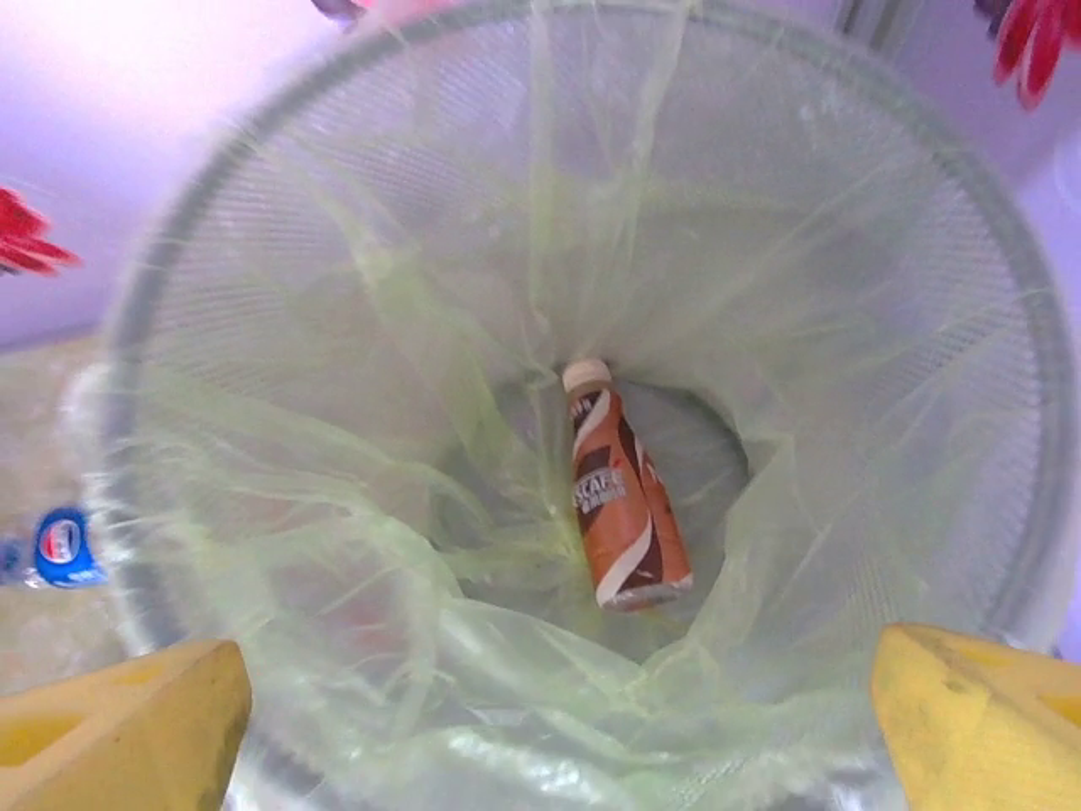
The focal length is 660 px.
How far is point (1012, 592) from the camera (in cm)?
15.0
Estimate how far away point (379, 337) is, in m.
0.301
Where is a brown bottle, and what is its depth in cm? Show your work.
Pixel: (622, 507)
Opposite edges: (573, 494), (656, 472)
Size in pixels = √((656 - 573)² + (494 - 472)²) = 86 px
Actual size ≈ 5.2 cm
Depth = focal length × actual size / size in pixels = 660 × 5.2 / 86 = 39.9 cm
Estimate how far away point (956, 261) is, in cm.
18.7
